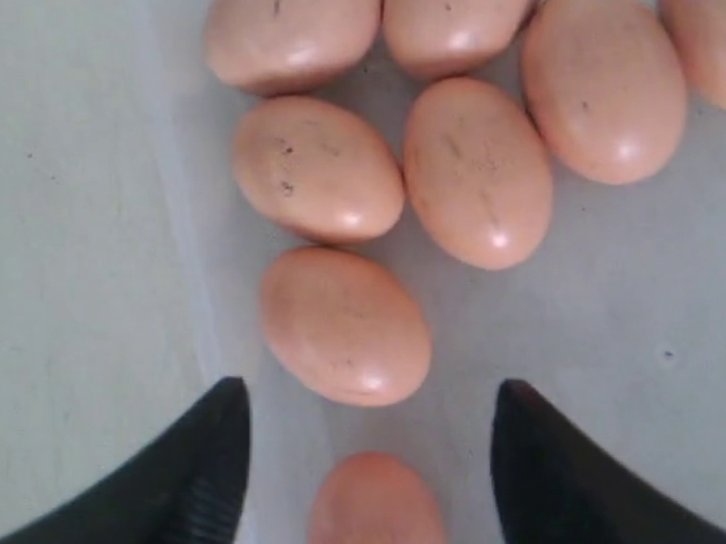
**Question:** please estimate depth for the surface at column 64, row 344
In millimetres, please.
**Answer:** 241mm

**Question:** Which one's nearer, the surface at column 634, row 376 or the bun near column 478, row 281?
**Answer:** no bun in this image

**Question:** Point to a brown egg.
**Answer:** column 375, row 522

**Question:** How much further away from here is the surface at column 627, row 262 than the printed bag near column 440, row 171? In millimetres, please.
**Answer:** printed bag not found

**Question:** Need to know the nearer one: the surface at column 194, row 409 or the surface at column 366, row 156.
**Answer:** the surface at column 194, row 409

